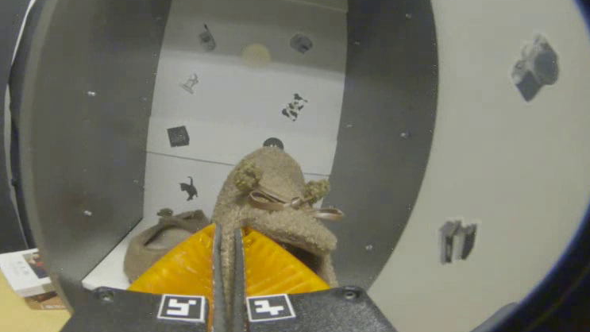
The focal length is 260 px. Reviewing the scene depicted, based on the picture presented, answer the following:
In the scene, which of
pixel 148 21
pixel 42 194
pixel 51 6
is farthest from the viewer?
pixel 148 21

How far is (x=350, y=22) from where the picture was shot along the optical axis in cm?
41.7

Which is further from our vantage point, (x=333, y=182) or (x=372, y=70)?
(x=333, y=182)

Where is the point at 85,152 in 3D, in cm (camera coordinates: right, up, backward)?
(-23.1, 0.9, -22.2)

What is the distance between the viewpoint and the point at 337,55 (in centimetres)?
45.0

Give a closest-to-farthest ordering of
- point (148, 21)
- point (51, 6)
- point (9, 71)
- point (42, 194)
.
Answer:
point (51, 6), point (42, 194), point (148, 21), point (9, 71)

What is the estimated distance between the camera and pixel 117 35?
0.743 ft

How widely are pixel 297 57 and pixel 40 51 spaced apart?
40.8cm

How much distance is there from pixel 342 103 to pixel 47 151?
0.457 metres

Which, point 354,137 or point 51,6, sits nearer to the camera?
point 51,6

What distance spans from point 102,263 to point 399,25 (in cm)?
55.5

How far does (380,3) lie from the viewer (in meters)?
0.298

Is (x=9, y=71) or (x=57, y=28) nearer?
(x=57, y=28)

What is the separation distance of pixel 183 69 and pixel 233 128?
0.156 metres

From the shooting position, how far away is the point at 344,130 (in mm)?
455

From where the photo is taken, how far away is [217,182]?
47.0 centimetres

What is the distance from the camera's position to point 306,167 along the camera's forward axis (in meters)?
0.492

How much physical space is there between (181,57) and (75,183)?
322mm

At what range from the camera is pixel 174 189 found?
1.508 ft

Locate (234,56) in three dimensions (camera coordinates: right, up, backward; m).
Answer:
(-0.100, 0.223, -0.417)

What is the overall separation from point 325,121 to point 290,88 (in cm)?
9.6

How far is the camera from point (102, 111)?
241mm

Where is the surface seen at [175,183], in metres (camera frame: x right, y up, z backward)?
(-0.224, -0.042, -0.457)
